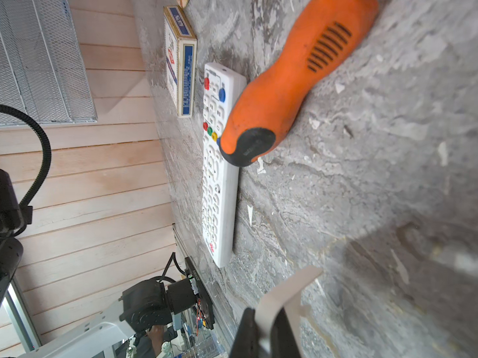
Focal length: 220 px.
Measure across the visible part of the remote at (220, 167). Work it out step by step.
Real size ≈ 18.1 cm
Edge pixels: (216, 264), (226, 67)
Apparent size = sqrt((226 - 216)^2 + (264 - 67)^2) = 197 px
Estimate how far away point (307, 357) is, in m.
0.16
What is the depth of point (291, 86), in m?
0.09
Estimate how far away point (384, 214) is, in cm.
8.6
